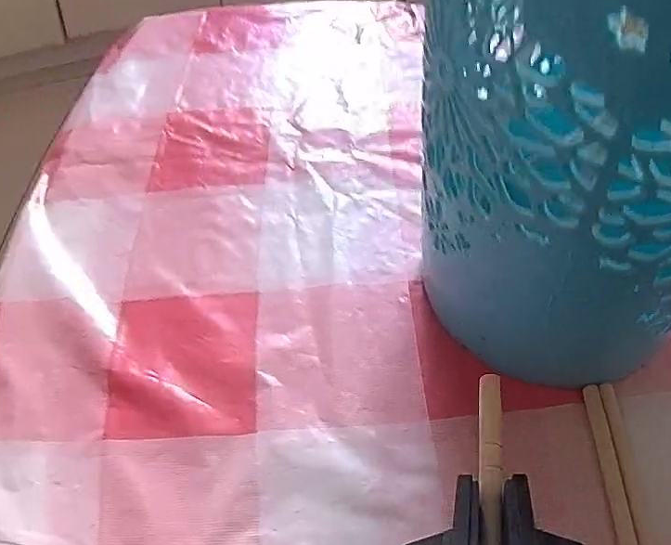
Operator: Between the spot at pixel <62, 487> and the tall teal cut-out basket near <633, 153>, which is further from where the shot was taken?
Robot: the spot at pixel <62, 487>
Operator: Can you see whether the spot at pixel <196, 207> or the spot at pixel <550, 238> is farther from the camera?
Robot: the spot at pixel <196, 207>
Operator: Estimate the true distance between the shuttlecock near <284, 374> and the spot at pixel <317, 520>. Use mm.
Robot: shuttlecock not visible
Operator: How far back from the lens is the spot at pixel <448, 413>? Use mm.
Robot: 177 mm
